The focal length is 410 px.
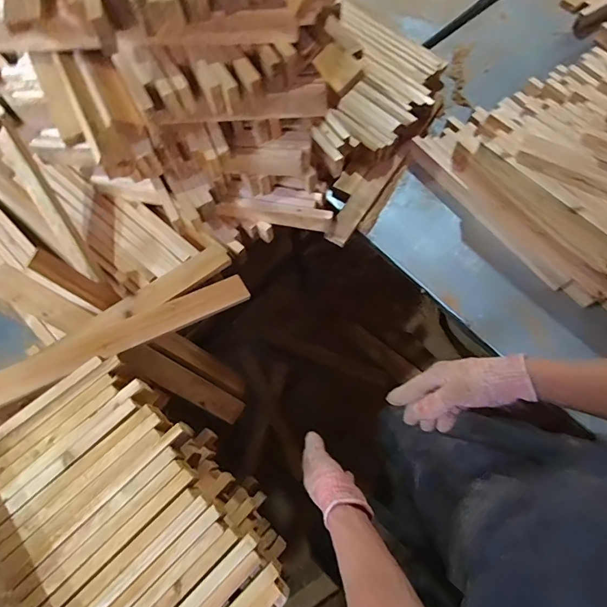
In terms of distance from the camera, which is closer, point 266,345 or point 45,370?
point 45,370

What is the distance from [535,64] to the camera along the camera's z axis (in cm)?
110.5

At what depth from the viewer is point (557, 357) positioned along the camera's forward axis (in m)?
0.772

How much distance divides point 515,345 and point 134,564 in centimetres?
72.6

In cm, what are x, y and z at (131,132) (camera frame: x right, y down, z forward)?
(-25.3, -25.1, 60.7)

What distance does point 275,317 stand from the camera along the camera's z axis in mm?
1453

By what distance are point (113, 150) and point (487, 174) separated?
70.6cm

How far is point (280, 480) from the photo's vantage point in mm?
1347

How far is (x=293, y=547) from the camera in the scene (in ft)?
4.164

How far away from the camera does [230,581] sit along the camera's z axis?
53.2 centimetres

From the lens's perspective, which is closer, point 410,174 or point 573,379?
point 573,379

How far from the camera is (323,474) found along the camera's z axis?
0.581 metres

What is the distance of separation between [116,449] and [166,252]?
0.389 meters

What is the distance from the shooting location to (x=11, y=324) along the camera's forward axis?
2.676ft

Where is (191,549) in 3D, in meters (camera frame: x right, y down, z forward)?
(-0.145, 0.317, 0.536)

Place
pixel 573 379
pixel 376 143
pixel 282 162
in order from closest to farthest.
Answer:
1. pixel 573 379
2. pixel 282 162
3. pixel 376 143

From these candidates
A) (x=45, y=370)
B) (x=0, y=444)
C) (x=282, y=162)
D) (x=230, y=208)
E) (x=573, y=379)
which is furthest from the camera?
(x=230, y=208)

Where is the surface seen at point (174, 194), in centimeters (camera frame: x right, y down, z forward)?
(-24.0, -20.3, 77.0)

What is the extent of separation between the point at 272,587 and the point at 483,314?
60.9 centimetres

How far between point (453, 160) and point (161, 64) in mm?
616

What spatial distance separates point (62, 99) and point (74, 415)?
46.3 centimetres

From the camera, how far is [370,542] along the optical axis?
496 millimetres

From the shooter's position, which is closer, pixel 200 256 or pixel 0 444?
pixel 0 444
